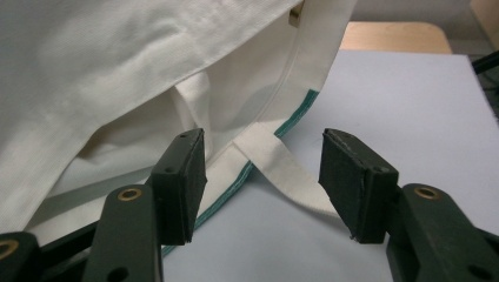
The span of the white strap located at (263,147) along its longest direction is 76 mm.
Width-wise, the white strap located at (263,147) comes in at 21 mm.
